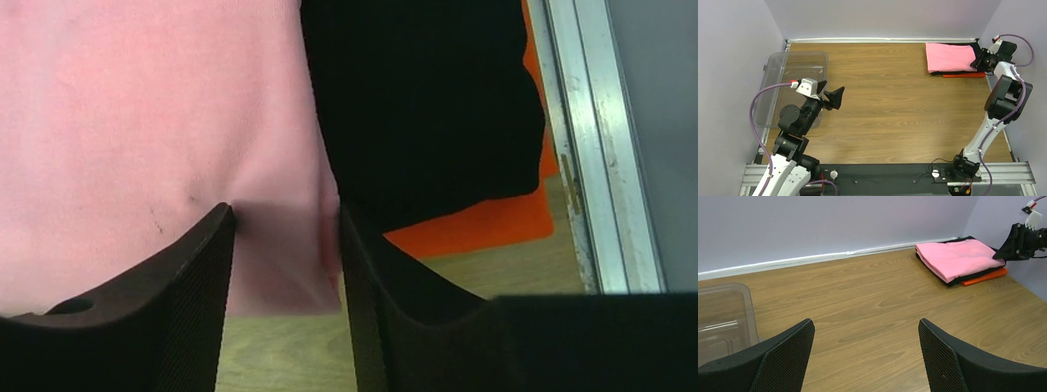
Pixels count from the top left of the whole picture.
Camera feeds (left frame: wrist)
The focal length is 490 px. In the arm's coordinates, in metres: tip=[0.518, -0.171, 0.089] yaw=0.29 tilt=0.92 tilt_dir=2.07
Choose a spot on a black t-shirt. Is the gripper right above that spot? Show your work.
Black t-shirt: at (411, 22)
Spot straight below the gripper: (286, 215)
Offset right in the image ≈ 0.038 m
Offset up in the image ≈ 0.058 m
Image right, in the arm's axes = (cos(yaw), sin(yaw)) = (cos(0.29), sin(0.29)) = (0.958, 0.286)
Image up, in the arm's axes = (-sin(yaw), cos(yaw)) = (-0.286, 0.958)
Move = offset right × image right + offset up × image up = 0.038 × (0.958, 0.286) + 0.058 × (-0.286, 0.958) = (0.020, 0.066) m
New position = tip + move = (0.518, -0.171) + (0.020, 0.066) = (0.538, -0.105) m
Distance to move = √(0.020² + 0.066²) = 0.069 m
Lined up (within 0.02 m)? 0.069 ≥ 0.02, so no
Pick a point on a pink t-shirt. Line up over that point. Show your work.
Pink t-shirt: at (90, 61)
Spot straight below the gripper: (286, 215)
Offset right in the image ≈ -0.067 m
Offset up in the image ≈ 0.050 m
Image right, in the arm's axes = (cos(yaw), sin(yaw)) = (cos(0.29), sin(0.29)) = (0.958, 0.286)
Image up, in the arm's axes = (-sin(yaw), cos(yaw)) = (-0.286, 0.958)
Move = offset right × image right + offset up × image up = -0.067 × (0.958, 0.286) + 0.050 × (-0.286, 0.958) = (-0.078, 0.029) m
New position = tip + move = (0.518, -0.171) + (-0.078, 0.029) = (0.440, -0.142) m
Distance to move = √((-0.078)² + 0.029²) = 0.083 m
Already lined up (within 0.02 m)? 0.083 ≥ 0.02, so no
